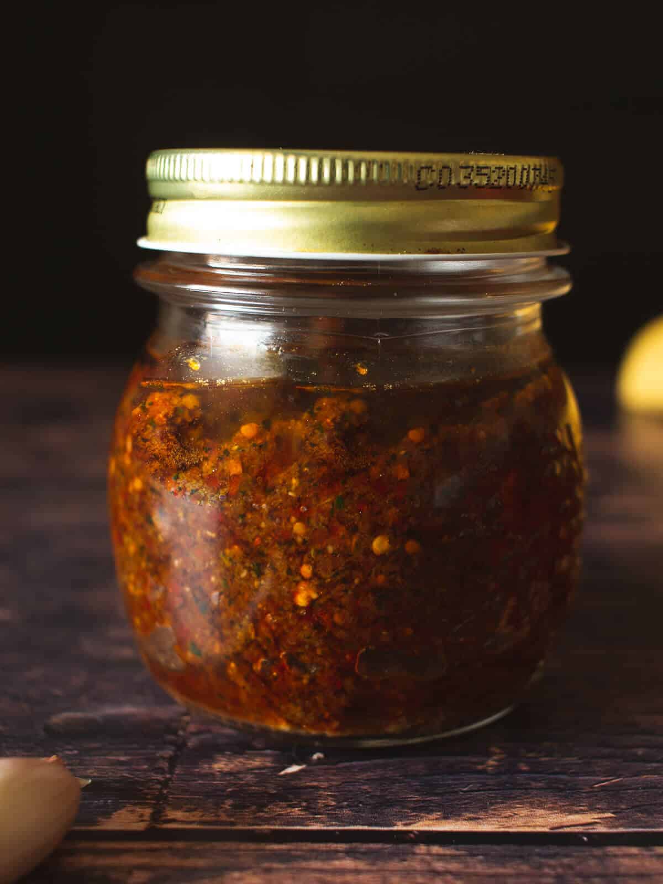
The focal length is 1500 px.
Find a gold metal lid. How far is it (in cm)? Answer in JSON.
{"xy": [351, 203], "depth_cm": 24.5}
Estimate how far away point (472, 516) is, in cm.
25.5
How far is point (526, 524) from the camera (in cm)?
26.2
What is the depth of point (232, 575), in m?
0.257
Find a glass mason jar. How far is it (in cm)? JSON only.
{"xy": [347, 442], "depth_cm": 24.8}
